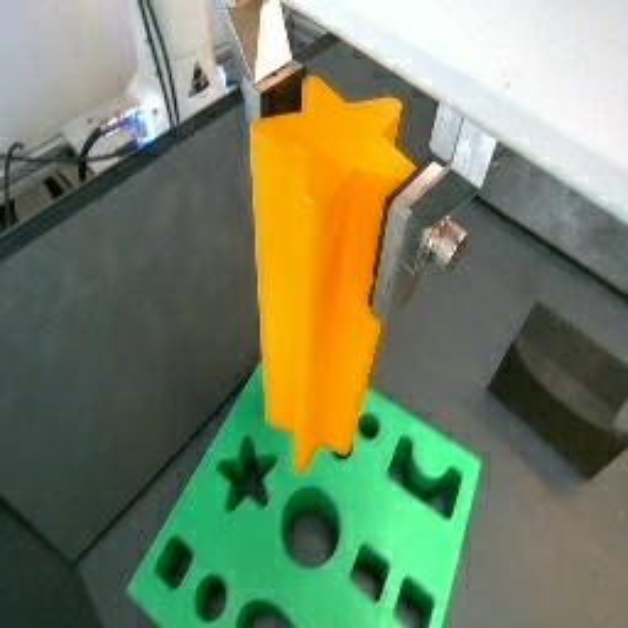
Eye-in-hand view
Prompt: I need the actual distance from the spot at (62, 145) to the spot at (20, 469), not the on-screen one.
Response: Approx. 0.545 metres.

Prompt: Please identify which of the spot at (91, 501) and the spot at (204, 401) is nearest the camera.
Response: The spot at (91, 501).

Prompt: Am I right that the spot at (356, 464) is closer to the camera than the spot at (62, 145), or not? Return a boolean.
Response: True

Prompt: the spot at (89, 141) vs the spot at (594, 445), which is further away
Response: The spot at (89, 141).

Prompt: What's the distance to the spot at (20, 469) from the camera position?
Response: Approx. 0.340 metres.

Prompt: Could you tell me how far apart the spot at (91, 501) and the spot at (204, 401) really are?
Response: Approx. 0.129 metres.

